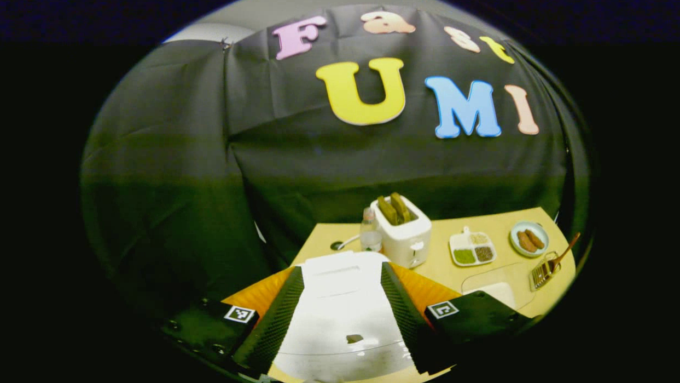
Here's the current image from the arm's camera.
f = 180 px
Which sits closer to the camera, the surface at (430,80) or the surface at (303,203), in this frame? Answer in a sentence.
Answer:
Of the surface at (430,80) and the surface at (303,203), the shallower in depth is the surface at (430,80).
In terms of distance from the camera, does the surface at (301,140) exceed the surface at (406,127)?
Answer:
yes
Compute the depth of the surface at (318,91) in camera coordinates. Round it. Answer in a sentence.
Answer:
The camera is separated from the surface at (318,91) by 50 cm.
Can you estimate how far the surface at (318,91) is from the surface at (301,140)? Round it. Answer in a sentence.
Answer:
A string stretched from the surface at (301,140) to the surface at (318,91) would measure 21 cm.
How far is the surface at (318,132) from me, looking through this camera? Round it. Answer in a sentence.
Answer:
From the lens, the surface at (318,132) is about 56 cm away.
